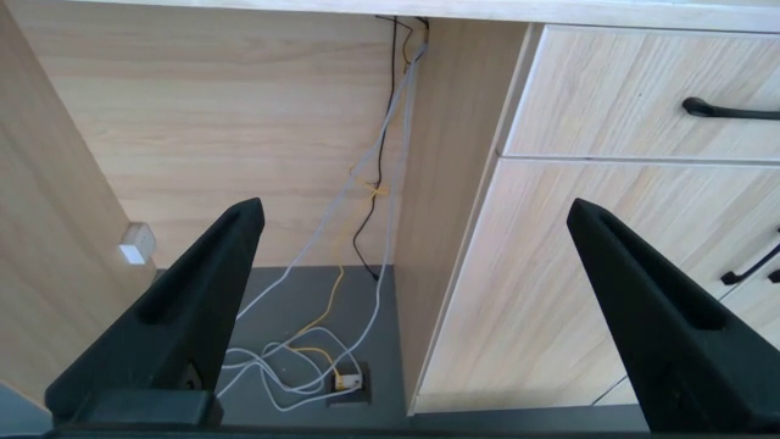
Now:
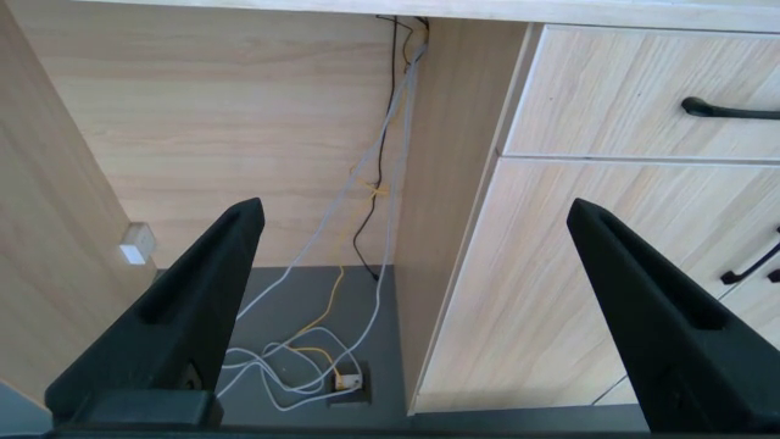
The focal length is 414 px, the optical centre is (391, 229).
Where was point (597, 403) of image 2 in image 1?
[597, 403]
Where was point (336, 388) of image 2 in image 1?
[336, 388]
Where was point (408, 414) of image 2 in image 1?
[408, 414]
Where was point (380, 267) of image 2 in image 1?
[380, 267]
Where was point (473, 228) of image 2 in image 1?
[473, 229]
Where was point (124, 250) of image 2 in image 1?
[124, 250]
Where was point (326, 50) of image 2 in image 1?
[325, 50]
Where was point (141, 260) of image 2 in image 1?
[141, 260]
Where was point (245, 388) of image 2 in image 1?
[245, 388]
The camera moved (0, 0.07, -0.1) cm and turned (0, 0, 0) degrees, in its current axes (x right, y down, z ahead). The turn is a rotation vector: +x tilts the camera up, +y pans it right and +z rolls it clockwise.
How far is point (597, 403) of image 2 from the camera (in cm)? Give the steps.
Same point in image 1: (597, 403)
Lens distortion: small
With the camera's turn undone = (597, 403) rotated by (0, 0, 0) degrees = (597, 403)
Parallax in x = 597 - 597 = 0 px, too small to triangulate
Depth ≈ 95.5 cm
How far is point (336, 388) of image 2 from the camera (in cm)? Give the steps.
Same point in image 1: (336, 388)
Lens distortion: small
With the camera's turn undone = (336, 388) rotated by (0, 0, 0) degrees = (336, 388)
Parallax in x = 336 - 336 = 0 px, too small to triangulate
Depth ≈ 104.9 cm
